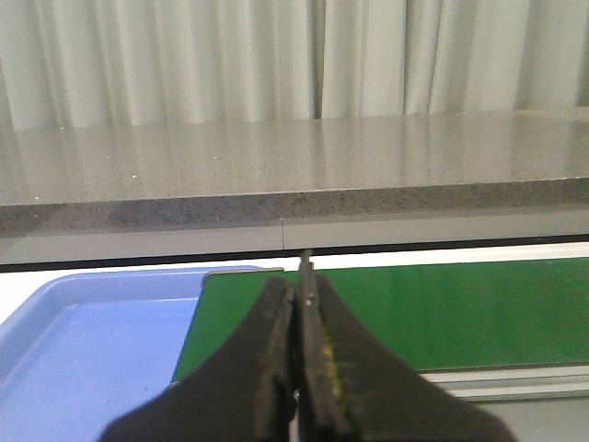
Operator: Is the spot at (216, 394) more remote from the camera than the blue tray at (84, 354)? Yes or no?
Robot: no
Operator: So how far away from us is the spot at (60, 46) in this picture? A rough figure will do. Tell me briefly.
Robot: Somewhere near 1083 mm.
Operator: More than 400 mm between the camera and the spot at (146, 209)? Yes or no?
Robot: yes
